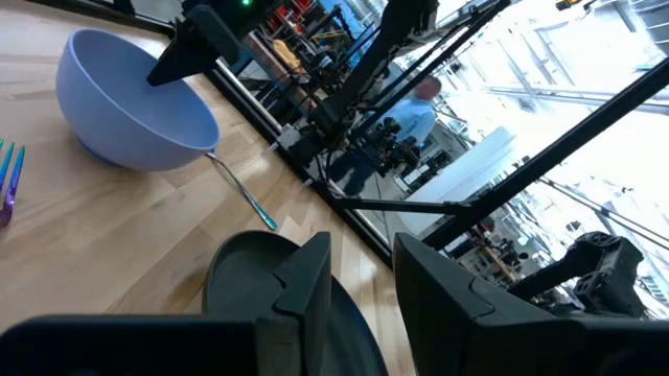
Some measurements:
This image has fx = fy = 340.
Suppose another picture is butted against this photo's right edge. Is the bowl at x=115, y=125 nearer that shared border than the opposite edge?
no

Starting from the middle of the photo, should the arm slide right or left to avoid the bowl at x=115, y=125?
right

